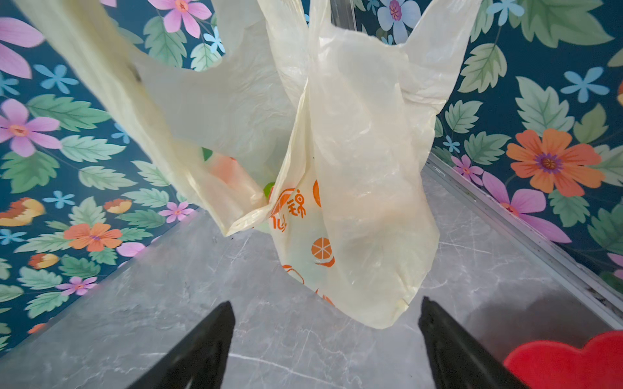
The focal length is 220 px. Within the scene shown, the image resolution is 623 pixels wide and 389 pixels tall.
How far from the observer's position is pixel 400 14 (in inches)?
11.98

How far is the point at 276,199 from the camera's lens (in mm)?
176

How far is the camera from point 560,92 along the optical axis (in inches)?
8.00

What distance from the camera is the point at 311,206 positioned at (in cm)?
25.0

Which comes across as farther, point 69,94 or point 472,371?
point 69,94

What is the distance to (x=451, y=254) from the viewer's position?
0.967ft

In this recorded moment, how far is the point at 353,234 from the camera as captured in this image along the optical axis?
0.179 metres

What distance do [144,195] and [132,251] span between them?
0.494 feet

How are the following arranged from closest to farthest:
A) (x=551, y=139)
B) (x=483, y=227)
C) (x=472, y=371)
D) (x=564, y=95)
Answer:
(x=472, y=371) → (x=564, y=95) → (x=551, y=139) → (x=483, y=227)

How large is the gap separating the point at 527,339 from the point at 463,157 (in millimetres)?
238

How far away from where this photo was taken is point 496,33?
0.715 feet

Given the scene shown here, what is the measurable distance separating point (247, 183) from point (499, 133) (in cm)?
31.3

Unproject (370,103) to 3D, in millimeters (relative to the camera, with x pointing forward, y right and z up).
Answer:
(133, 28, 48)

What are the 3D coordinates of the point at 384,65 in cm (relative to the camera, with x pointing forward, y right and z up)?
(12.4, 3.4, 6.6)

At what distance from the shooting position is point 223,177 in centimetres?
19.7

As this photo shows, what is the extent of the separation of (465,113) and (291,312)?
36.6cm

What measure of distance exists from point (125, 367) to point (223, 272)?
201mm

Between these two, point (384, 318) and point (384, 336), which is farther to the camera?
point (384, 336)

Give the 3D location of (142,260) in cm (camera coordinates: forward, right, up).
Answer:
(45.0, -38.0, -14.0)

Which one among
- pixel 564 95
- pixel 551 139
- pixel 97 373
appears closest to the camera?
pixel 564 95

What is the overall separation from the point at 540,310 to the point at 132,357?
0.588 metres

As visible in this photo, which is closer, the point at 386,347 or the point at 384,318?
the point at 384,318

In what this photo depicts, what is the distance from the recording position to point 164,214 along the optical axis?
1.526 ft
